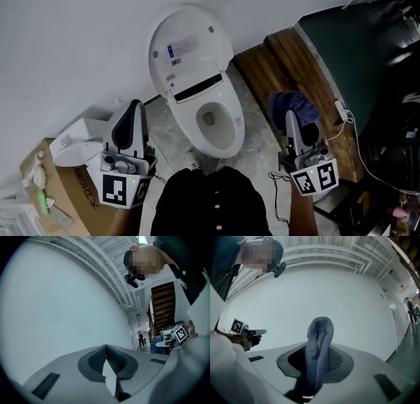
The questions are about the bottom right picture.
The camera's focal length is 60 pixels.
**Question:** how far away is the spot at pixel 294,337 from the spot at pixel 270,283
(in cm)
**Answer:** 124.7 cm

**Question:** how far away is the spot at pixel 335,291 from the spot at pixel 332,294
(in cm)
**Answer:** 9.2 cm

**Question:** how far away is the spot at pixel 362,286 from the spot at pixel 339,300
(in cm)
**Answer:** 77.2 cm

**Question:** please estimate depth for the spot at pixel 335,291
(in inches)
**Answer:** 29.4 in

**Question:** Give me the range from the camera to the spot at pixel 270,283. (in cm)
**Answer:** 83.9 cm

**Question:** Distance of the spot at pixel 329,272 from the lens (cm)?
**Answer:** 89.0 cm

